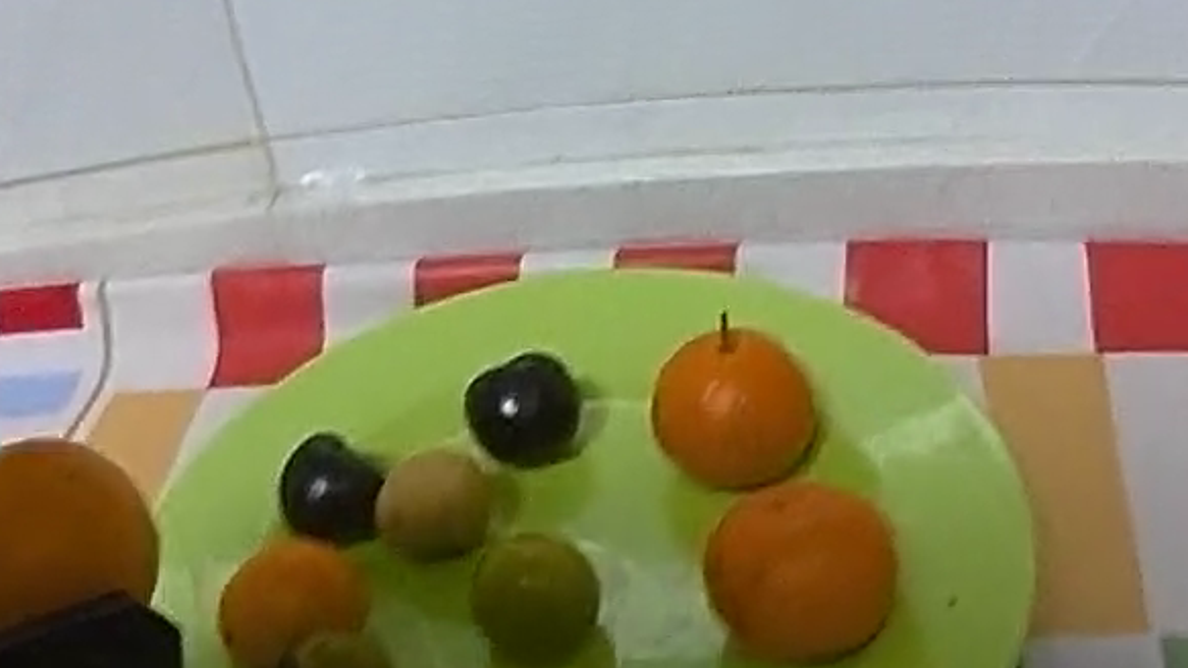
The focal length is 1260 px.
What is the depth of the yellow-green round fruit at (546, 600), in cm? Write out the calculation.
True size ≈ 2.9 cm
Opposite edges: (471, 600), (600, 600)
Size in pixels = 600 − 471 = 129 px
Distance = focal length × true size / size in pixels = 1260 × 2.9 / 129 = 28.3 cm
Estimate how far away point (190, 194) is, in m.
0.395
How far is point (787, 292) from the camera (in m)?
0.354
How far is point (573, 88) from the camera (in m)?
0.371
